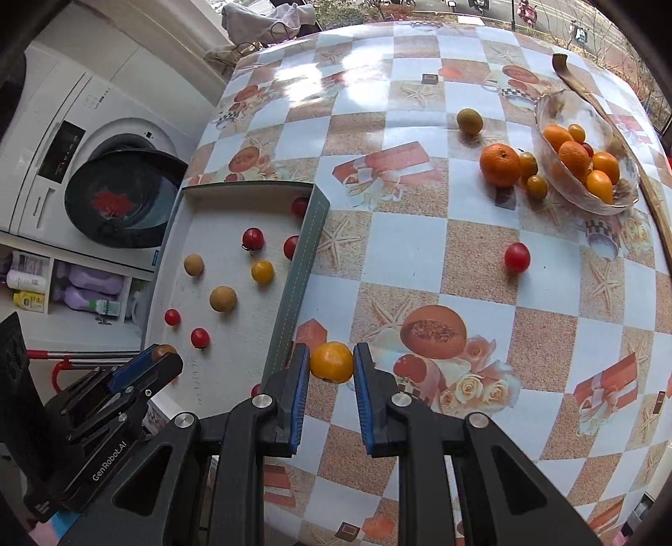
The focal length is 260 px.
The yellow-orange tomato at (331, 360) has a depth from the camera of twelve centimetres.
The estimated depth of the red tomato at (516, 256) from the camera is fifteen centimetres.
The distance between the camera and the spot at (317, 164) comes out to twenty-five centimetres.
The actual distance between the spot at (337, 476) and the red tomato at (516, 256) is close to twenty-four centimetres.
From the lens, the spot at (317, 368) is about twelve centimetres away.
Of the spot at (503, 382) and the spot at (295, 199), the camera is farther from the spot at (295, 199).
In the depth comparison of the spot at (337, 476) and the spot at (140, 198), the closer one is the spot at (337, 476).
